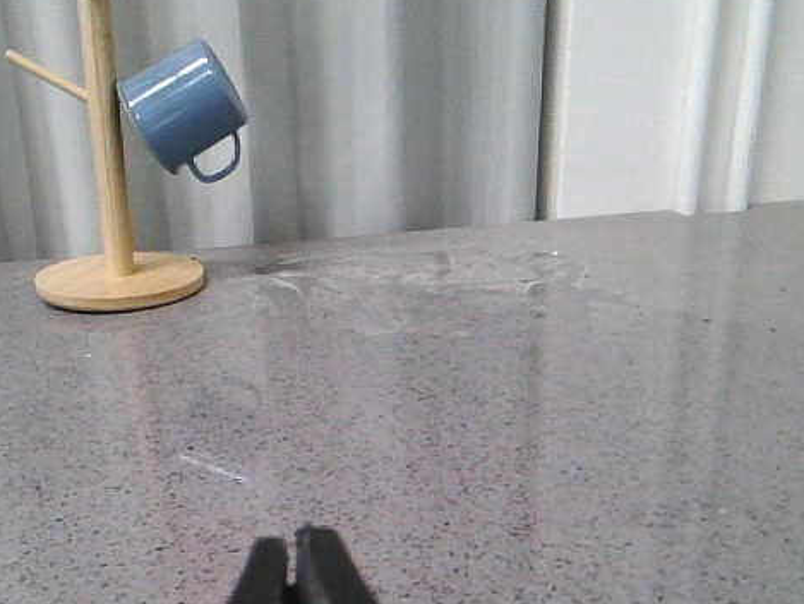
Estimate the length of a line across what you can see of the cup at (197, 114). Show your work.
Actual size: about 6.9 cm
Edge pixels: (148, 143), (236, 93)
Size in the image = sqrt((236 - 148)^2 + (143 - 93)^2) = 101 px
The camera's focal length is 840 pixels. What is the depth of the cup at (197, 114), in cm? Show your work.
Depth = focal length * actual size / size in the image = 840 * 6.9 / 101 = 57.4 cm
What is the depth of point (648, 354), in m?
0.465
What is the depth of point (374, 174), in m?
0.781
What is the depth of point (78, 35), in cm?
70.3
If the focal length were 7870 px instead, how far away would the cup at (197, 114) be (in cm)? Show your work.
Depth = focal length * actual size / size in the image = 7870 * 6.9 / 101 = 537.7 cm
